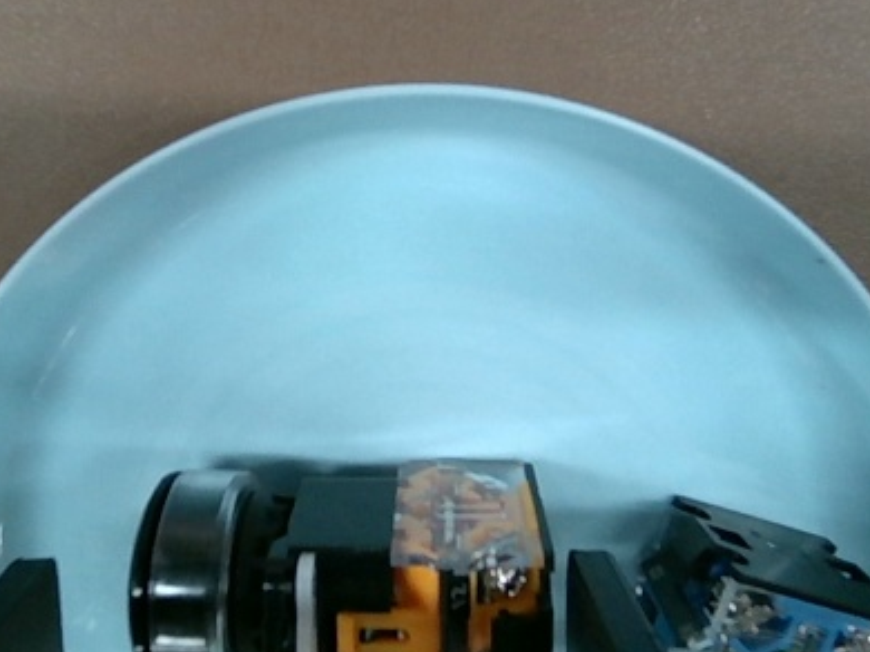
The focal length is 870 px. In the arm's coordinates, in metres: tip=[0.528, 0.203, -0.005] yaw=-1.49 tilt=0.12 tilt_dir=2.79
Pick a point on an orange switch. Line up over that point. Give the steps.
Orange switch: at (355, 599)
Where the gripper would land: (318, 573)
Offset right in the image: about 0.010 m
Offset up in the image: about 0.015 m (measured in the arm's xy plane; from this camera angle, the point appears below the landing spot)
Image right, in the arm's axes = (cos(yaw), sin(yaw)) = (cos(-1.49), sin(-1.49)) = (0.081, -0.997)
Image up, in the arm's axes = (-sin(yaw), cos(yaw)) = (0.997, 0.081)
Move = offset right * image right + offset up * image up = 0.010 * (0.081, -0.997) + 0.015 * (0.997, 0.081) = (0.016, -0.009) m
Target = tip + move = (0.528, 0.203) + (0.016, -0.009) = (0.544, 0.194) m
Length of the move = sqrt(0.016^2 + (-0.009)^2) = 0.018 m
Lined up to begin with (within 0.02 m)? 0.018 < 0.02, so yes
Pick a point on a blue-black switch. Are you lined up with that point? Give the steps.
Blue-black switch: at (770, 624)
Where the gripper would land: (318, 573)
Offset right in the image: about 0.076 m
Offset up in the image: about 0.006 m (measured in the arm's xy plane; from this camera angle, the point appears below the landing spot)
Image right, in the arm's axes = (cos(yaw), sin(yaw)) = (cos(-1.49), sin(-1.49)) = (0.081, -0.997)
Image up, in the arm's axes = (-sin(yaw), cos(yaw)) = (0.997, 0.081)
Move = offset right * image right + offset up * image up = 0.076 * (0.081, -0.997) + 0.006 * (0.997, 0.081) = (0.012, -0.075) m
Target = tip + move = (0.528, 0.203) + (0.012, -0.075) = (0.540, 0.128) m
Length of the move = sqrt(0.012^2 + (-0.075)^2) = 0.076 m
Lined up (within 0.02 m)? 0.076 >= 0.02, so no
